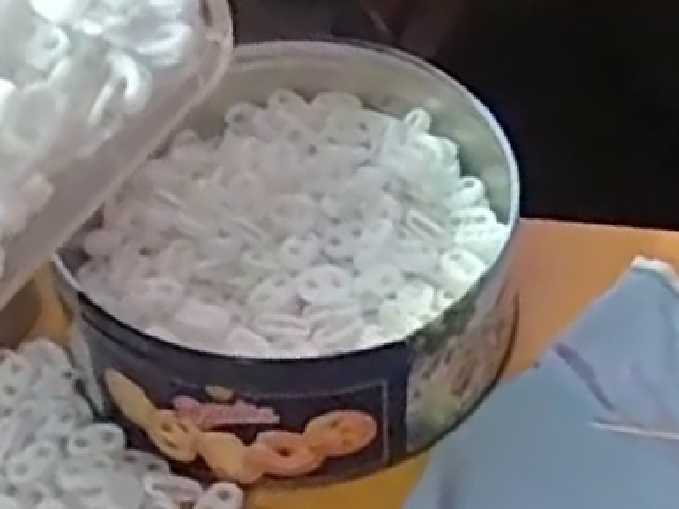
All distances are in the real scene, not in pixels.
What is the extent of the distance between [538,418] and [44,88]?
0.24 meters

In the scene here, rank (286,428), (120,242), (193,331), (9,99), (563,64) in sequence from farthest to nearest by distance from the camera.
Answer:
(563,64) → (120,242) → (193,331) → (286,428) → (9,99)

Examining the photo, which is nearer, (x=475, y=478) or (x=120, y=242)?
(x=475, y=478)

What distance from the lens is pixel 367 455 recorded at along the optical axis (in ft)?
1.48

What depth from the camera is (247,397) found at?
1.380 feet

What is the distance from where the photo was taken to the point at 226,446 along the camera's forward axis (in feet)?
1.45

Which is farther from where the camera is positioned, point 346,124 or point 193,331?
point 346,124

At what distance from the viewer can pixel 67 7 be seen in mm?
318

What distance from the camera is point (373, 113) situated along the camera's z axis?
0.54 m

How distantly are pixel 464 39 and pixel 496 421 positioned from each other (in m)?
0.60

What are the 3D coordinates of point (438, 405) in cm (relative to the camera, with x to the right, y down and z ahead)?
(3.7, 5.7, 45.7)

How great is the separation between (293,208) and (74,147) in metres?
0.21

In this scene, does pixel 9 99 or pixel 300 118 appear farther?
pixel 300 118

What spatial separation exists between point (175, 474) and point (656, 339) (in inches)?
7.92

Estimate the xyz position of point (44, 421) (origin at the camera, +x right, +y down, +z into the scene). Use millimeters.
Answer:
(-116, 66, 472)

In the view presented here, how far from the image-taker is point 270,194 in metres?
0.51

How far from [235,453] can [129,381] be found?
0.05 metres

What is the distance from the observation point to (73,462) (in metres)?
0.45

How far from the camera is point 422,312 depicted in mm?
476

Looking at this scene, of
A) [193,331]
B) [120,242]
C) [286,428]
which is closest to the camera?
[286,428]

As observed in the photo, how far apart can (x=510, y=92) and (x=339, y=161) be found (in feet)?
1.65

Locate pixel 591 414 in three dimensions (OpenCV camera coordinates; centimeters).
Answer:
(9.6, 6.2, 46.8)

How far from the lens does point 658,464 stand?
0.45 meters
